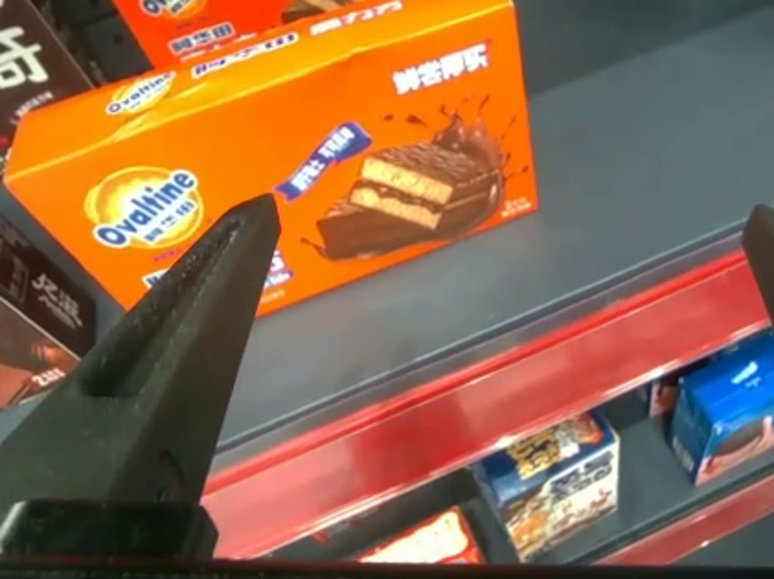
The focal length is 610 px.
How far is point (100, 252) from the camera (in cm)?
21.4
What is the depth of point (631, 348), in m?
0.252
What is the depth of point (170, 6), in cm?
34.5
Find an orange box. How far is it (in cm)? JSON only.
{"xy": [355, 113], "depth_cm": 21.5}
